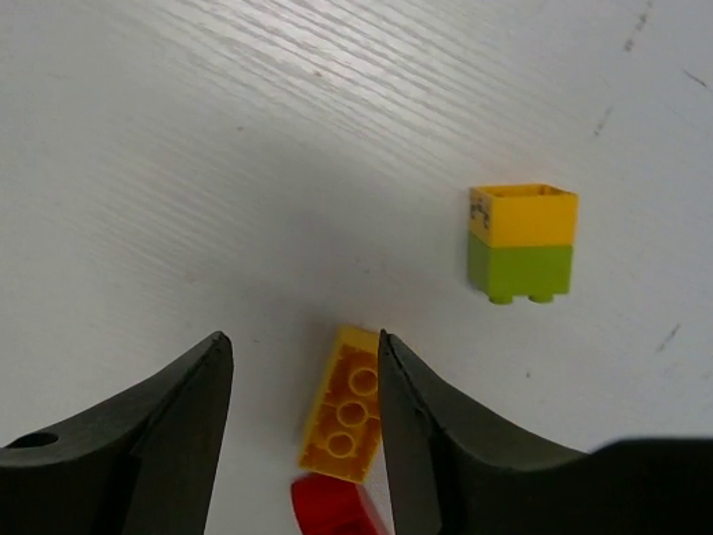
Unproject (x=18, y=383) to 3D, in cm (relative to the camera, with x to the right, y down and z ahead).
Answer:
(-15.9, 5.4, 23.9)

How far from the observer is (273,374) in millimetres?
244

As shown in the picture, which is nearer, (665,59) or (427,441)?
(427,441)

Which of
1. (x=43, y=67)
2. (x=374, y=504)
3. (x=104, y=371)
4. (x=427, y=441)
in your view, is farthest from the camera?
(x=374, y=504)

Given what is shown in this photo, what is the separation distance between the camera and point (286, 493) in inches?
10.29

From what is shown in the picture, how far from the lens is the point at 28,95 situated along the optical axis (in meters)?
0.21

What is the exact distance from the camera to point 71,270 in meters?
0.23

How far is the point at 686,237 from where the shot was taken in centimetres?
23.8

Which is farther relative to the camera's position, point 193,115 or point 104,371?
point 104,371

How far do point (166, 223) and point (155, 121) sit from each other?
0.137 ft

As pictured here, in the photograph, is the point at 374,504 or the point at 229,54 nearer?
the point at 229,54

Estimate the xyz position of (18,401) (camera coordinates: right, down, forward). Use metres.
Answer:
(-0.160, 0.064, 0.241)

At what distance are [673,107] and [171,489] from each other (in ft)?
0.76

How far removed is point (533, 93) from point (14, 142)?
0.693 feet

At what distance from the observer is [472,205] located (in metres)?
0.23

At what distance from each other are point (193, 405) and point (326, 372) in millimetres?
122

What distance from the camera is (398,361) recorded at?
0.396 feet

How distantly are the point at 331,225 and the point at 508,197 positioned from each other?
0.07 metres

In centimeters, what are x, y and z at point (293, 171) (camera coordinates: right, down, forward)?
(-2.6, -3.9, 22.2)

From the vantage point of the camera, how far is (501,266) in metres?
0.20

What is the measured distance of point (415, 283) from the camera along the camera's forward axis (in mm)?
237

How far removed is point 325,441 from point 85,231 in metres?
0.14

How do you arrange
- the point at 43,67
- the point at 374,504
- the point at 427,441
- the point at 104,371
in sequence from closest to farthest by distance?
the point at 427,441
the point at 43,67
the point at 104,371
the point at 374,504
